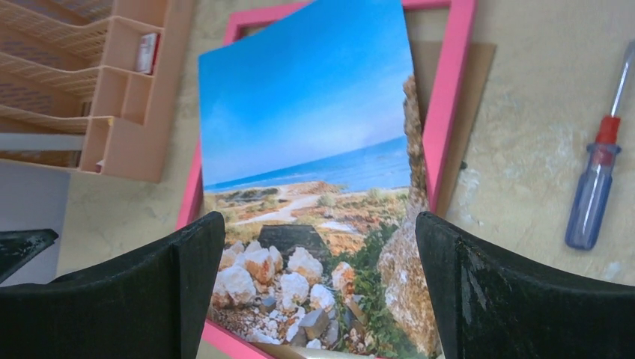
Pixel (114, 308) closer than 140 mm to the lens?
yep
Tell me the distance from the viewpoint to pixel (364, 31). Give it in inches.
14.0
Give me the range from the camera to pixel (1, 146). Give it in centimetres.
44.8
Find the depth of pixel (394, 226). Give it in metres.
0.301
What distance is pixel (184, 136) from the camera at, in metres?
0.502
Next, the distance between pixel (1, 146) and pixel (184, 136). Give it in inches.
9.5
